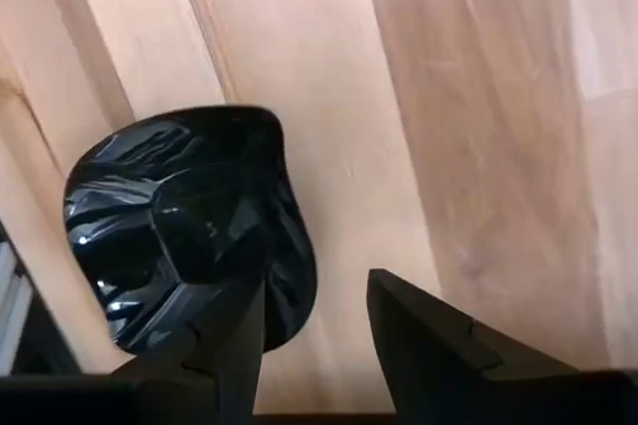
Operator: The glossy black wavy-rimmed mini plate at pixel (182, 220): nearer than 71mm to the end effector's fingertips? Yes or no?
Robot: yes
